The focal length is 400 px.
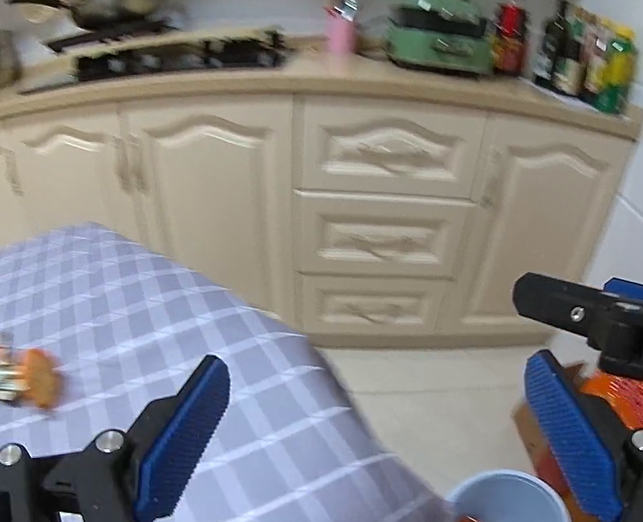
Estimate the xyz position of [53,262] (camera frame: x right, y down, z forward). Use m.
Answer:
(-0.282, 0.004, 0.348)

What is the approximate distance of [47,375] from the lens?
22.2cm

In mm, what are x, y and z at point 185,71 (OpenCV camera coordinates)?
(-320, -419, 793)

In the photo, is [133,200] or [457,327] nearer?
[133,200]

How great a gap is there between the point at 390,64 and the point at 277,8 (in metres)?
0.497

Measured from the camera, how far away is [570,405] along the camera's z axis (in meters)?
0.077

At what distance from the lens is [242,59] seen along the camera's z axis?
89.0 centimetres

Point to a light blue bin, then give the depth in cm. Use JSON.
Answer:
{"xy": [527, 502], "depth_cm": 59.7}

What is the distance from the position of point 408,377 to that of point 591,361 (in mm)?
547

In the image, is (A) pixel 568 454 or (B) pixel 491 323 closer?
(A) pixel 568 454

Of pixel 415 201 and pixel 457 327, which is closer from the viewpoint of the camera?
pixel 415 201

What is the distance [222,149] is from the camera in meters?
0.824

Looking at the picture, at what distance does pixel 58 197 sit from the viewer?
90.2 centimetres

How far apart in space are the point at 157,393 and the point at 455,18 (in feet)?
2.878

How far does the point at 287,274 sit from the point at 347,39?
0.685 m

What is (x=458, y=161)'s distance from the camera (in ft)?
2.656

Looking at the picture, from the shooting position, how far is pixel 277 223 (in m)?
0.925

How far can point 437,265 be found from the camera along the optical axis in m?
0.976

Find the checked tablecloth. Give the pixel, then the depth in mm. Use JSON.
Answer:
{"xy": [126, 307], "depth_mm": 303}
